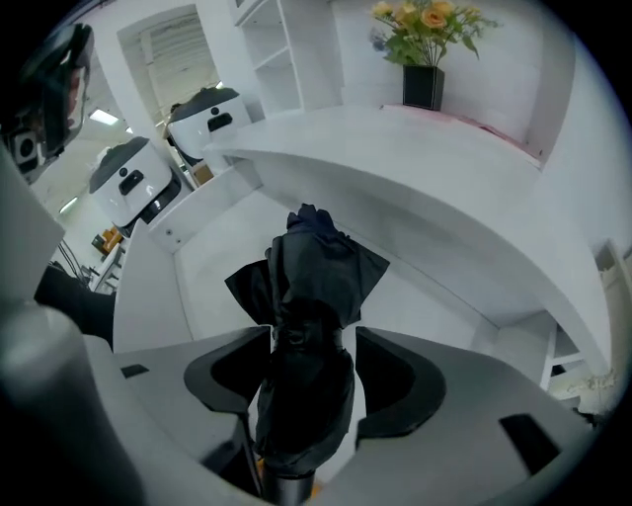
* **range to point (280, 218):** 26.9 centimeters
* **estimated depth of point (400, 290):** 16.4 centimeters
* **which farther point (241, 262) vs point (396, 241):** Point (241, 262)
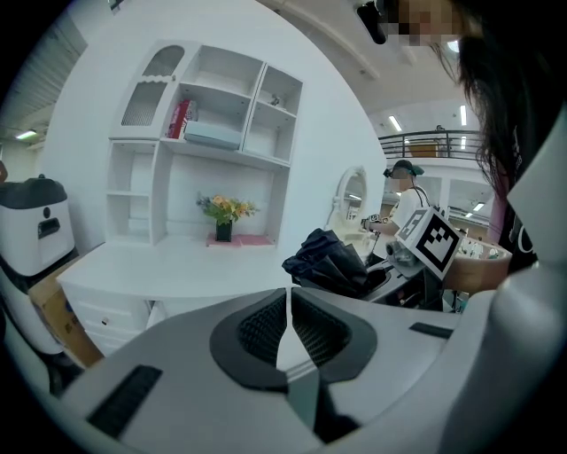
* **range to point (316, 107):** 96.3 centimeters
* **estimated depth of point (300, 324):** 9.1 centimeters
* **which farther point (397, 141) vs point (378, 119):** Point (378, 119)
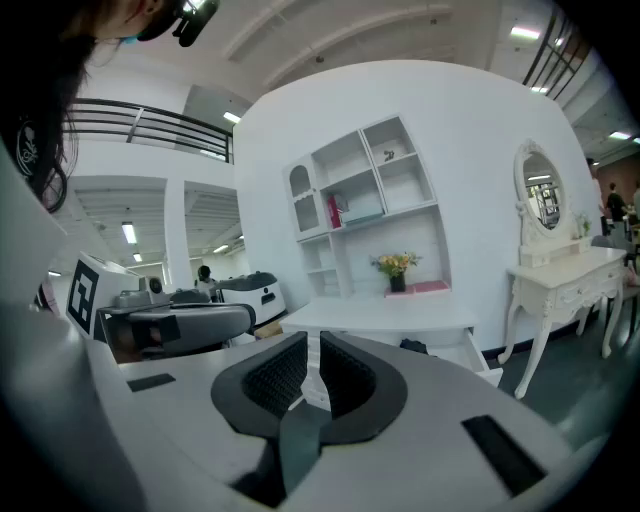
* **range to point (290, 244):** 149.8 centimeters
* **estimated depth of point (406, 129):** 69.3 centimeters
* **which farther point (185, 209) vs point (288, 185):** Point (185, 209)
